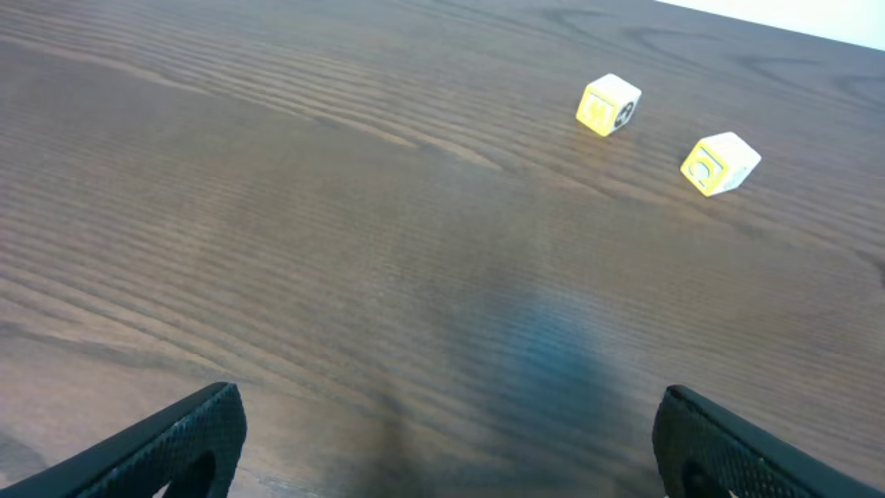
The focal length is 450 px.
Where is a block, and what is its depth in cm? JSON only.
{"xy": [610, 101], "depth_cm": 32.2}
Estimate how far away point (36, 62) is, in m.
0.33
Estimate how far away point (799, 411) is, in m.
0.22
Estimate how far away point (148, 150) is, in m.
0.28
